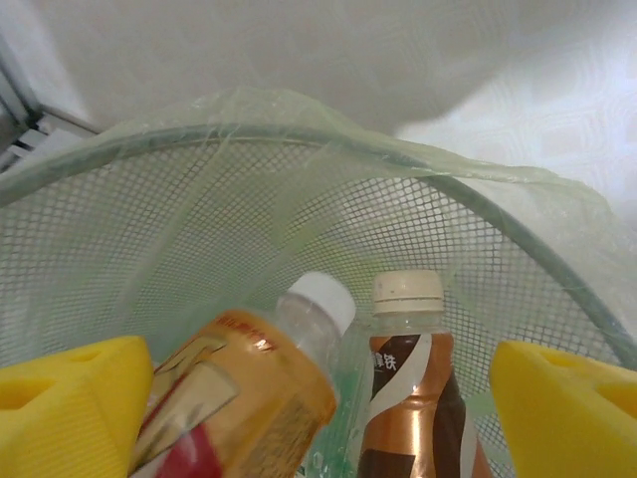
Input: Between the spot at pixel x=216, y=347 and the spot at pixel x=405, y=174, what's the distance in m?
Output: 0.100 m
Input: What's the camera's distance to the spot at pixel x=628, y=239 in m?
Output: 0.313 m
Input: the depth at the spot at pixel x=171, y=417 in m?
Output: 0.110 m
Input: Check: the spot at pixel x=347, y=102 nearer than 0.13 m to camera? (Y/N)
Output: N
